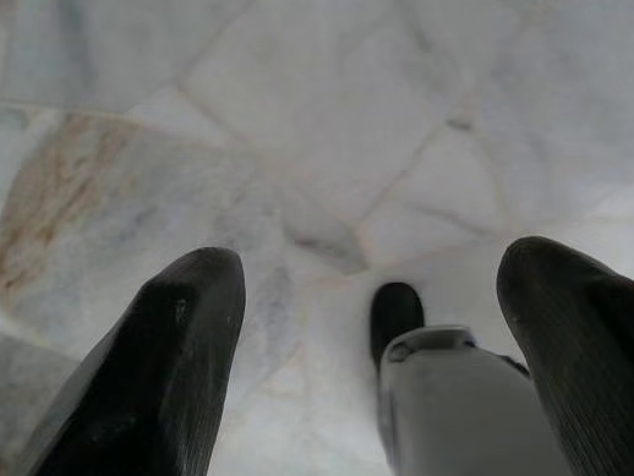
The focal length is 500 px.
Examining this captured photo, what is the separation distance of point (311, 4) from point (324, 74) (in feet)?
0.332

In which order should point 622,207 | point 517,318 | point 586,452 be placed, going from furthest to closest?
point 622,207 → point 517,318 → point 586,452

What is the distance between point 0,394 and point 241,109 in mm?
499

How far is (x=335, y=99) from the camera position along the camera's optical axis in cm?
66.8

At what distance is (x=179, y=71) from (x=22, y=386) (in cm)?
47.2

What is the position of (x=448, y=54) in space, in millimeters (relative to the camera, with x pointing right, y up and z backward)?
(179, 250, -664)

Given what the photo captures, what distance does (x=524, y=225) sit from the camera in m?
0.648

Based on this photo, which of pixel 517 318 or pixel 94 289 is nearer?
pixel 517 318

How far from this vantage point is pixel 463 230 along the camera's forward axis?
25.60 inches

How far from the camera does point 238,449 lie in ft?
2.178

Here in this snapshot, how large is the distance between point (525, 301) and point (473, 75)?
640 millimetres

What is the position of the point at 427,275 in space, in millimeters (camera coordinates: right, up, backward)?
(145, -50, -650)

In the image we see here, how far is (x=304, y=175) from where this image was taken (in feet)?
2.181

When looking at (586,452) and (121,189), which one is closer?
(586,452)

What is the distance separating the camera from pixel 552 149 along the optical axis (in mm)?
652

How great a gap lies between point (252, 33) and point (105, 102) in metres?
0.222

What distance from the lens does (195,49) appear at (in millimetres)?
684

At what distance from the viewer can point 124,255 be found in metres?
0.680

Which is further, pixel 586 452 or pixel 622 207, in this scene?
pixel 622 207

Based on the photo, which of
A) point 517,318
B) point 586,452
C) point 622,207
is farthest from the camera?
point 622,207

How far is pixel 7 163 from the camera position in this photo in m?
0.697

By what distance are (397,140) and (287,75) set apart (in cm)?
17.3

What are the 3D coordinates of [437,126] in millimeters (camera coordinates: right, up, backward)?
(161, 149, -659)
